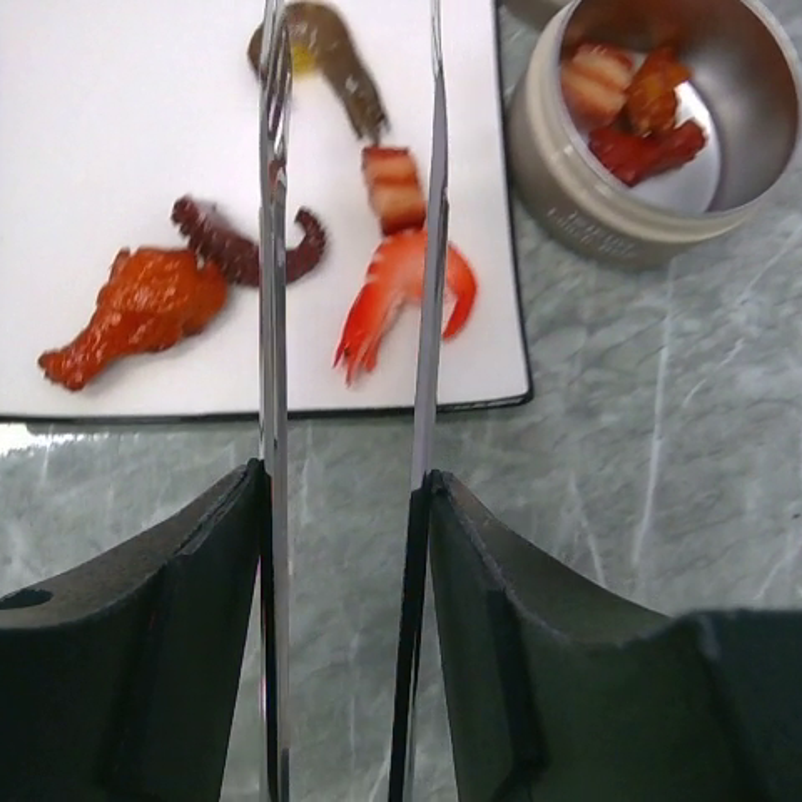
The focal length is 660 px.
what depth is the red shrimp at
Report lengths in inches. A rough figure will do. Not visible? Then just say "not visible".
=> It's about 10in away.
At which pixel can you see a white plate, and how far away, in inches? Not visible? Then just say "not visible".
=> column 91, row 136, 10in
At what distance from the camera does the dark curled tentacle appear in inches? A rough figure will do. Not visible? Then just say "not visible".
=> About 10in.
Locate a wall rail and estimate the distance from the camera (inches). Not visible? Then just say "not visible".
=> not visible
